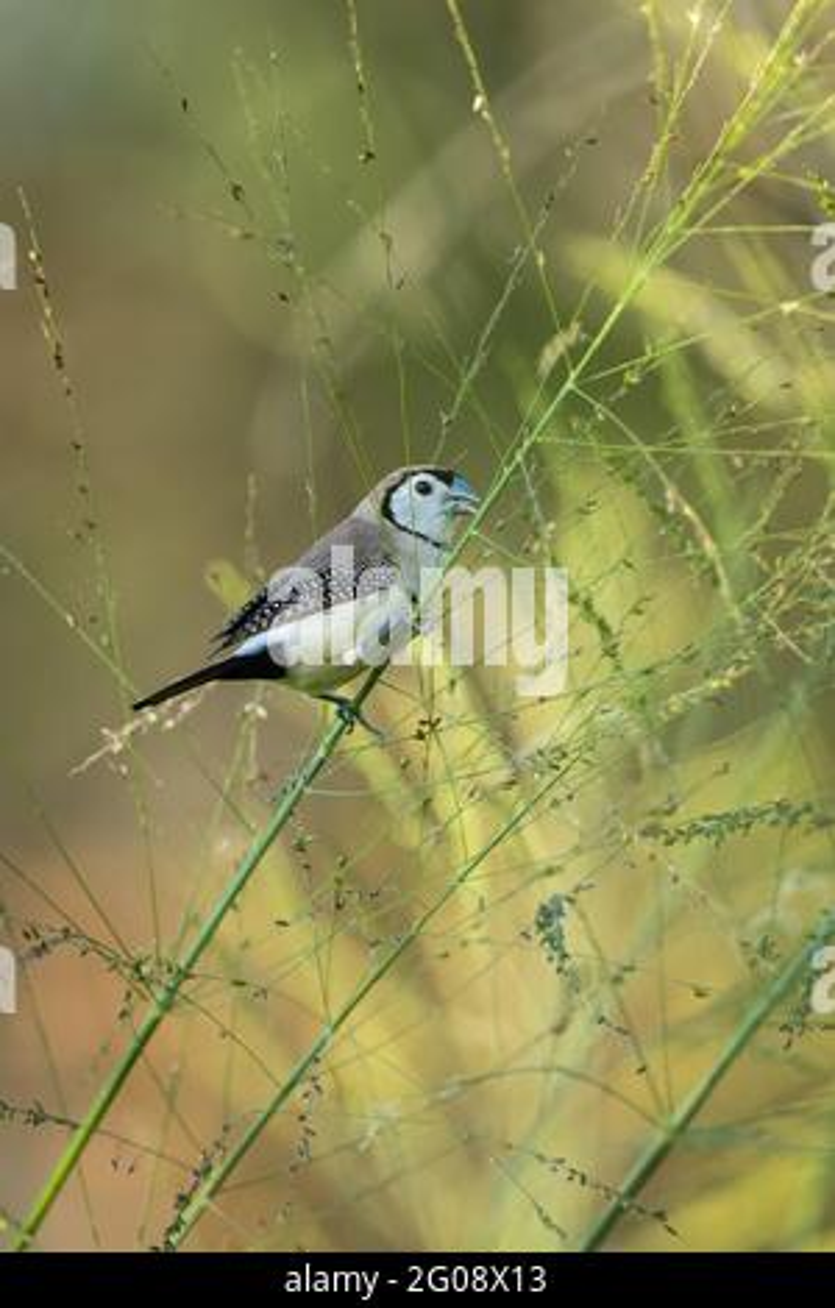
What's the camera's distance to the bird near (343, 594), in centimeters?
87
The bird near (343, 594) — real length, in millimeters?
96
